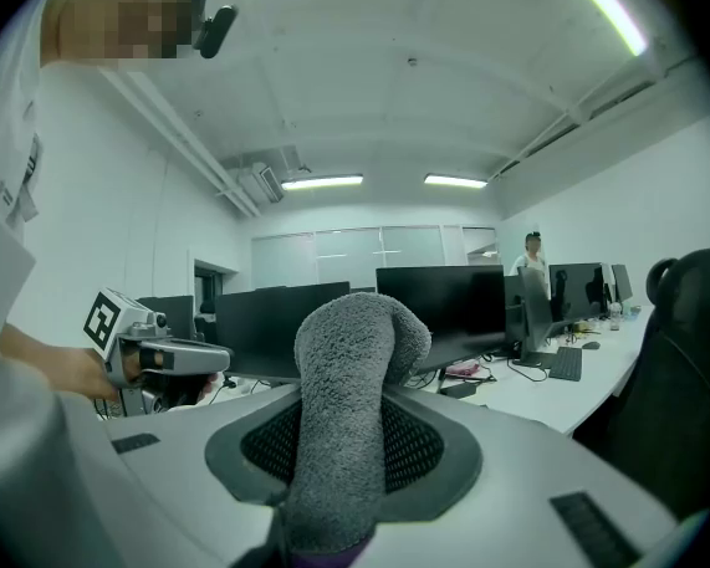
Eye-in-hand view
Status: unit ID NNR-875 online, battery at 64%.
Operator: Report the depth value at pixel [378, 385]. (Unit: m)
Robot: about 0.08m
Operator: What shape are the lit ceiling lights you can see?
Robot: Long, straight bars
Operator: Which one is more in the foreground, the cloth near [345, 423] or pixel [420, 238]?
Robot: the cloth near [345, 423]
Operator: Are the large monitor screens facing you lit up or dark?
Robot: Dark
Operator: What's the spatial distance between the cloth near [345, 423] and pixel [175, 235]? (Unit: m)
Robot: about 2.64m
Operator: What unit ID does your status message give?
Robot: NNR-875
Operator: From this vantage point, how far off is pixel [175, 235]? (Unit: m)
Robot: about 1.62m
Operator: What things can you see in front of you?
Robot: I can see a fuzzy cloth, several monitors, desks, a keyboard, a mouse, a chair, ceiling lights and people.
